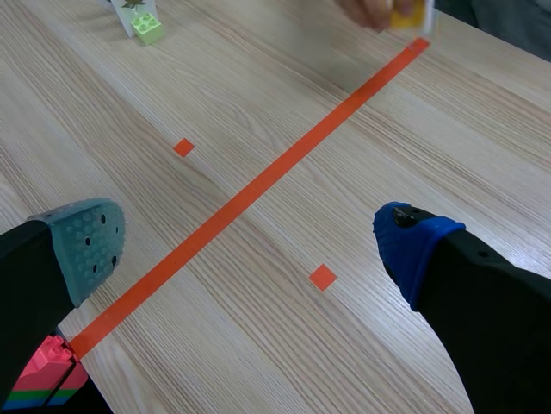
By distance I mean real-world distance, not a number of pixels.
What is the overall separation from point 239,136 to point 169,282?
18.1 centimetres

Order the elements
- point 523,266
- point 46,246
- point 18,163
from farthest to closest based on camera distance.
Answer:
1. point 18,163
2. point 523,266
3. point 46,246

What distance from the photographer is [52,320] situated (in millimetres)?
86

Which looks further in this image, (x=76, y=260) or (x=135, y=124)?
(x=135, y=124)

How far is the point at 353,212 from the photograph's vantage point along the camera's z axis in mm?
345

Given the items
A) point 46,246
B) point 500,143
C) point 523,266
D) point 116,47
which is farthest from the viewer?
point 116,47

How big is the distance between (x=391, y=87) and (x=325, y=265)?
24.1 centimetres

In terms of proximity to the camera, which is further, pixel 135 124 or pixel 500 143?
pixel 135 124

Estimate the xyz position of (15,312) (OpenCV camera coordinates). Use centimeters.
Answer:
(-5.9, 2.4, 7.4)

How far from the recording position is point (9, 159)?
405 mm

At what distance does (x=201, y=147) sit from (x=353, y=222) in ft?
0.635

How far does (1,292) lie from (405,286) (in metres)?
0.101

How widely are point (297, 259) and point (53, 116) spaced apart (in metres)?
0.367

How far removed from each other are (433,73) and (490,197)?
0.578ft

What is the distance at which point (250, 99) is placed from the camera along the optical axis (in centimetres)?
42.0

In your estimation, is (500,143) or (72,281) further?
(500,143)

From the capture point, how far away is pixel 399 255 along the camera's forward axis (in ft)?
0.331

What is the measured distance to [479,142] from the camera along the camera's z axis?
371mm

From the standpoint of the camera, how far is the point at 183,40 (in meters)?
0.476

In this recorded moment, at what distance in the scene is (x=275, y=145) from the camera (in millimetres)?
387

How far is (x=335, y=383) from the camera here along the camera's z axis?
279mm

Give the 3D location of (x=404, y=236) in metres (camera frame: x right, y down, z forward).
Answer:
(0.036, 0.009, 0.098)

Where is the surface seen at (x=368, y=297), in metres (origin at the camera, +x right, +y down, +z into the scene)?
(0.080, 0.084, 0.308)
